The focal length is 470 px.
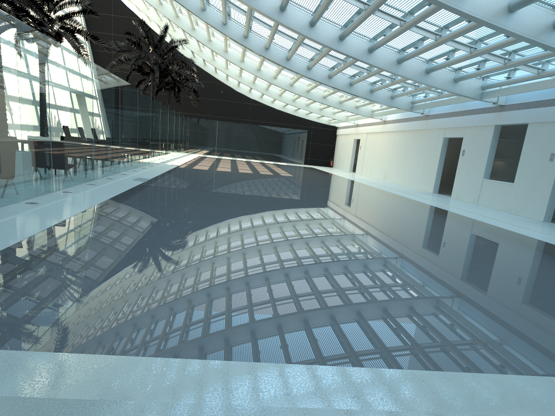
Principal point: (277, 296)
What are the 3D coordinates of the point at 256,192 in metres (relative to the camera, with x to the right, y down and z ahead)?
(-0.59, -2.94, 13.36)

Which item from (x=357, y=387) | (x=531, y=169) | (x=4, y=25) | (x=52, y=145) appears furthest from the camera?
(x=531, y=169)

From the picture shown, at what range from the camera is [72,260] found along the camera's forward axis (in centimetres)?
472

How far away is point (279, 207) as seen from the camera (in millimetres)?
10557

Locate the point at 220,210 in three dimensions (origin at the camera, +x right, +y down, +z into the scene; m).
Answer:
(-1.11, -1.65, 9.14)

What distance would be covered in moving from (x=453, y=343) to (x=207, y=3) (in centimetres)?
1977

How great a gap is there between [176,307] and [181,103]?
37.1 metres

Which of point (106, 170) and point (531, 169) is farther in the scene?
point (531, 169)

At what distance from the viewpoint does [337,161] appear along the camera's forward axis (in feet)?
124

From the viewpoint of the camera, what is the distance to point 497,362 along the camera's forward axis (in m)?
3.33

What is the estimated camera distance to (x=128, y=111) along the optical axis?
14.8 m

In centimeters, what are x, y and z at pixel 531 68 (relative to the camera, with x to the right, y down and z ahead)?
(647, -579, 1203)

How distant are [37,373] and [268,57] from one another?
19888mm

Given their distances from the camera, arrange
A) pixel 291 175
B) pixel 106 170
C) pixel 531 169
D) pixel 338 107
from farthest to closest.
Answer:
pixel 338 107, pixel 291 175, pixel 531 169, pixel 106 170

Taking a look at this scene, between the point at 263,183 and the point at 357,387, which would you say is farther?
the point at 263,183

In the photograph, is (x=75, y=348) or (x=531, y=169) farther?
(x=531, y=169)

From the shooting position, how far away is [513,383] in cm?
301

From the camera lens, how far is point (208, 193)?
11.7 m

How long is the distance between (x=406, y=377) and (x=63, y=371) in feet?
6.58

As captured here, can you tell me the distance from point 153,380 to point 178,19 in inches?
1038

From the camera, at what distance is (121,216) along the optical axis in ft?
24.2

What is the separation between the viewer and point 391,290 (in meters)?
4.87

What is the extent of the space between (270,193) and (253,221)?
17.5ft
